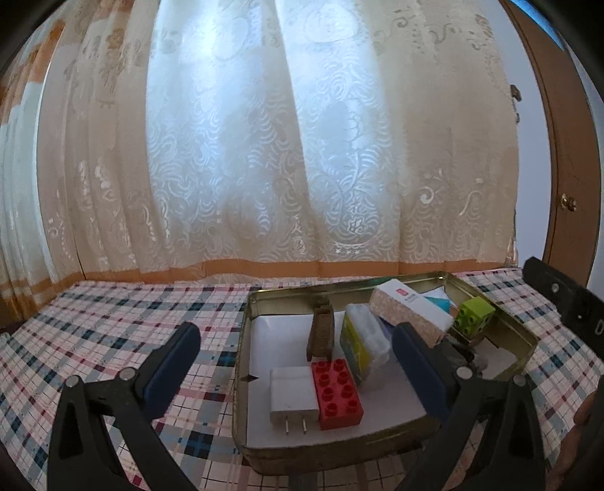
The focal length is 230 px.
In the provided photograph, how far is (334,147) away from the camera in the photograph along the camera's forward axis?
0.323m

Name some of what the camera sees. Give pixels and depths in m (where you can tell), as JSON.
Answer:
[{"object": "cream lace curtain", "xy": [287, 151]}, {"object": "checked tablecloth", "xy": [125, 321], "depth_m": 0.286}]

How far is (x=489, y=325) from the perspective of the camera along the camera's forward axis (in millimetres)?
208

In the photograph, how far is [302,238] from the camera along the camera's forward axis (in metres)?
0.382

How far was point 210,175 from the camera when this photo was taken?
374mm

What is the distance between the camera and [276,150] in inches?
12.37

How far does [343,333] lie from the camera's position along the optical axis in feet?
0.735

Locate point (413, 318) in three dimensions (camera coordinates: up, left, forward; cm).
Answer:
(-5.2, -10.2, 17.5)

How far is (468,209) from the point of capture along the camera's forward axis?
1.106 ft

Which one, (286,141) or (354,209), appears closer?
(286,141)

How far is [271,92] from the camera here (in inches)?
11.03

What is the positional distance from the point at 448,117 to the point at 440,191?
0.138m

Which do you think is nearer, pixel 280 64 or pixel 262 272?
pixel 280 64

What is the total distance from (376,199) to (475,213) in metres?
0.215

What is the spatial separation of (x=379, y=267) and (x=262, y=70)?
1.286 ft

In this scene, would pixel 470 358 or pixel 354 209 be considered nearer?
pixel 470 358

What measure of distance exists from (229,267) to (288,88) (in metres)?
0.327

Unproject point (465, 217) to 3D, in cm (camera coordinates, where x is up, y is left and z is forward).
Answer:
(7.8, -32.2, 34.5)
